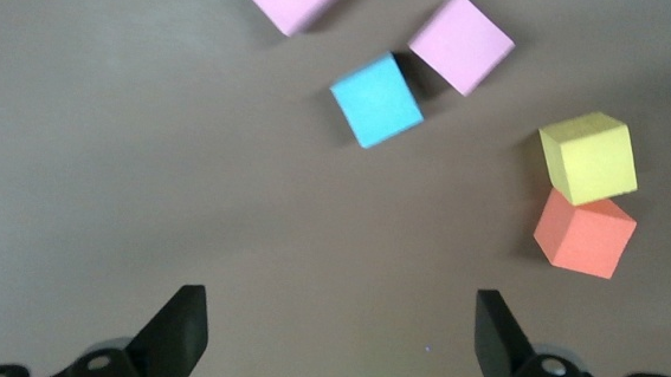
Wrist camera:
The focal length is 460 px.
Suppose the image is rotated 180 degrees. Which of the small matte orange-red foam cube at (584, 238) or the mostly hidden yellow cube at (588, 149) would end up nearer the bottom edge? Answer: The mostly hidden yellow cube
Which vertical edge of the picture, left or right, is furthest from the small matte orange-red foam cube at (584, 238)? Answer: Left
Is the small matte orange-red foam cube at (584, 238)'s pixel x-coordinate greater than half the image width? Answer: Yes
